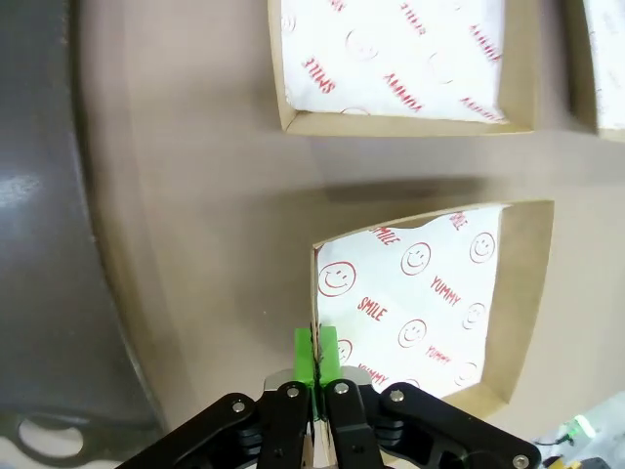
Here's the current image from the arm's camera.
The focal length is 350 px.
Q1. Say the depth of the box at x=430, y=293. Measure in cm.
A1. 18.3 cm

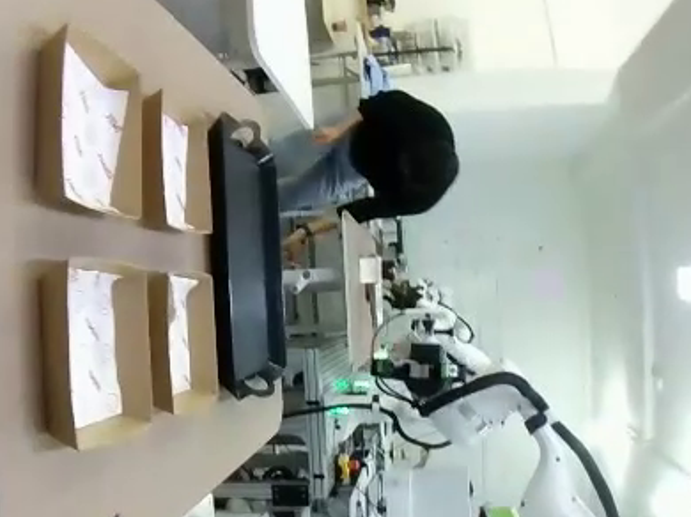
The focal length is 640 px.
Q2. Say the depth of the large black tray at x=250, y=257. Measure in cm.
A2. 98.2 cm

